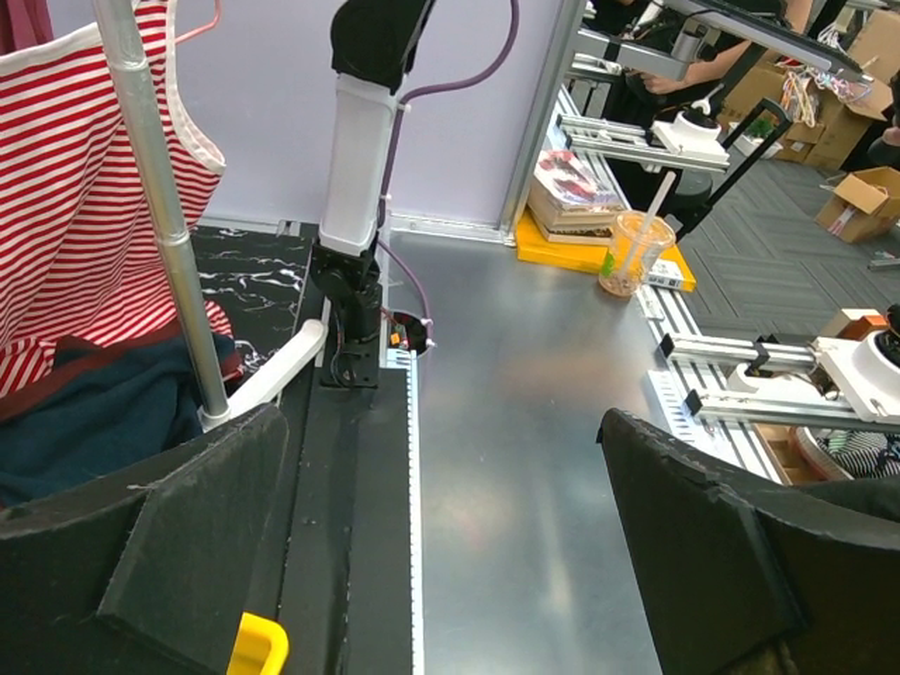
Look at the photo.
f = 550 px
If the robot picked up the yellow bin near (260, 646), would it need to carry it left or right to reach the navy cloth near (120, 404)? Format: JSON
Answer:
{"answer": "left"}
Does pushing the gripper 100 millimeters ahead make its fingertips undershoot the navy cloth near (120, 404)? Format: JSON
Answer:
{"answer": true}
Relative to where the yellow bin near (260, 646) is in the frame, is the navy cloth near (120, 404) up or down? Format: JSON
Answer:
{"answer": "up"}
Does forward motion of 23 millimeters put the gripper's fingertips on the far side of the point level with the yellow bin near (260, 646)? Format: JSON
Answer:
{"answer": true}
